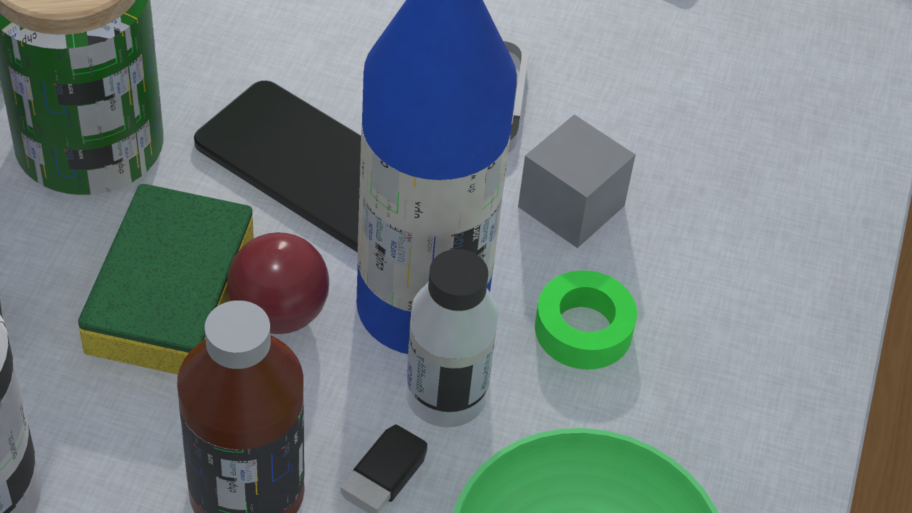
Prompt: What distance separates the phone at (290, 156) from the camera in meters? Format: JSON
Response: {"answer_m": 1.058}

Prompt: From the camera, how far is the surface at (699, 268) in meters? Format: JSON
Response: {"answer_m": 1.034}

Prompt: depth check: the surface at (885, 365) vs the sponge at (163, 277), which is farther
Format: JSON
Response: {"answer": "surface at (885, 365)"}

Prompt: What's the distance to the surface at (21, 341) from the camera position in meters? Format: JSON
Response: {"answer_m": 0.970}

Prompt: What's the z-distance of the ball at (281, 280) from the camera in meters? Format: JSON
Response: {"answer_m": 0.943}

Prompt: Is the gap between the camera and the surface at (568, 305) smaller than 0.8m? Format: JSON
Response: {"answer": false}

